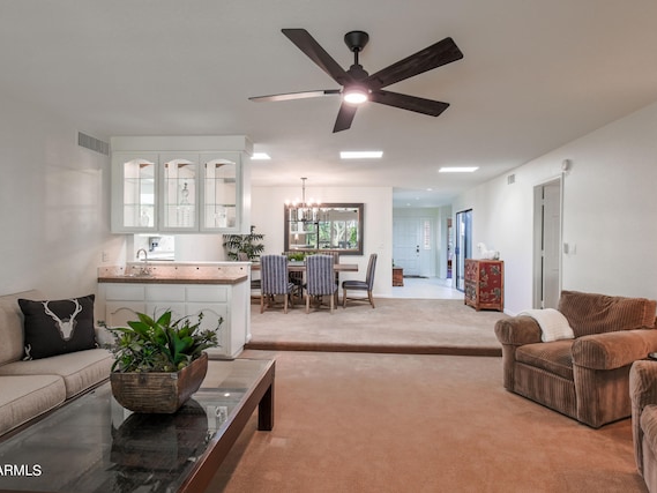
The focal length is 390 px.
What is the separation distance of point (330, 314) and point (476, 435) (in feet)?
11.9

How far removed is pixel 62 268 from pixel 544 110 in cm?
457

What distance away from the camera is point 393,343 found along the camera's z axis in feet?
14.4

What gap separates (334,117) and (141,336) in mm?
2523

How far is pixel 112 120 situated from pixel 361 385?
339cm

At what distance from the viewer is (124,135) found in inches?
167

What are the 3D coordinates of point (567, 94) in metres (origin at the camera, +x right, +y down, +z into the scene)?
(1.85, -1.18, 2.98)

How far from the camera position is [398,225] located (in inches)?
497

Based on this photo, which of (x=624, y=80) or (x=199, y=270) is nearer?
(x=624, y=80)

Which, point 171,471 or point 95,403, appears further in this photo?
point 95,403

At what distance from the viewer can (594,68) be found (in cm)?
256

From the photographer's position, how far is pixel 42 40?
223 cm

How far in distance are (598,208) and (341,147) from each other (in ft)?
9.25

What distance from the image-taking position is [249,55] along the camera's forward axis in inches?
94.2

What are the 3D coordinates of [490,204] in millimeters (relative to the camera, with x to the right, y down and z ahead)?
(3007, -772, 7172)

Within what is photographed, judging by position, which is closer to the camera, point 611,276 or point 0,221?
point 0,221

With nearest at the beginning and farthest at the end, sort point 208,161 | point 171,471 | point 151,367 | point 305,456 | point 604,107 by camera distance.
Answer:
1. point 171,471
2. point 151,367
3. point 305,456
4. point 604,107
5. point 208,161

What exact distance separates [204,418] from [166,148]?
3.42 m

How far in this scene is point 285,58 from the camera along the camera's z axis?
2410 mm

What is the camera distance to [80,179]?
12.5 ft

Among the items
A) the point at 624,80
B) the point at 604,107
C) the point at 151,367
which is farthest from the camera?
the point at 604,107

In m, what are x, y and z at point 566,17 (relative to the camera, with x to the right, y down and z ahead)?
(1.21, -1.17, 1.97)

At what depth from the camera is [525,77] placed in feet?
8.83
